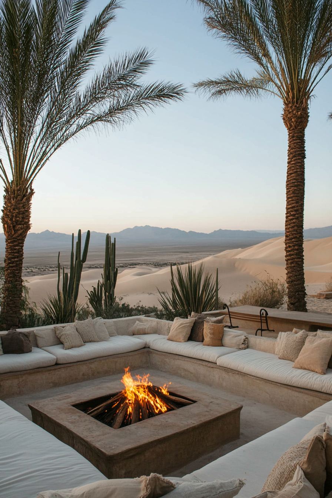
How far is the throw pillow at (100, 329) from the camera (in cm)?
585.5
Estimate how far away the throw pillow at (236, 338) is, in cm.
521.9
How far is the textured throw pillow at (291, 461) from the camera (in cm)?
162.0
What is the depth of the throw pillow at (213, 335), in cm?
533.2
